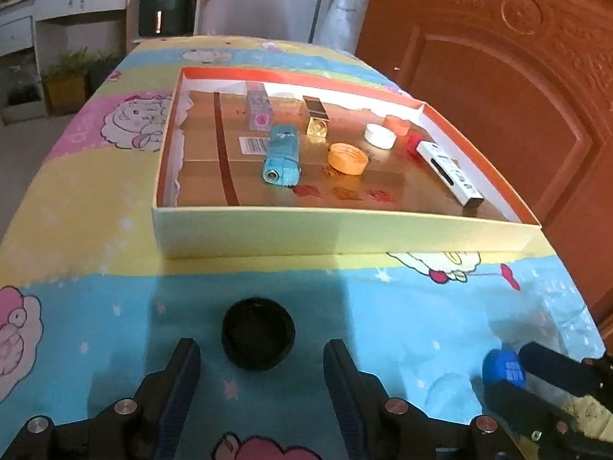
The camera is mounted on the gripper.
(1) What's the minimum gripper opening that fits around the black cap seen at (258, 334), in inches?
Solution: 1.2
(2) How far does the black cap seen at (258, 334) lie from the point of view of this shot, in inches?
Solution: 5.0
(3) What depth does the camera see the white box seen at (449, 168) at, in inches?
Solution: 9.1
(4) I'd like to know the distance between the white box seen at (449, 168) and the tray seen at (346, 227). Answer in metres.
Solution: 0.158
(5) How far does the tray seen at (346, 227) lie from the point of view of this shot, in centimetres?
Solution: 15.5
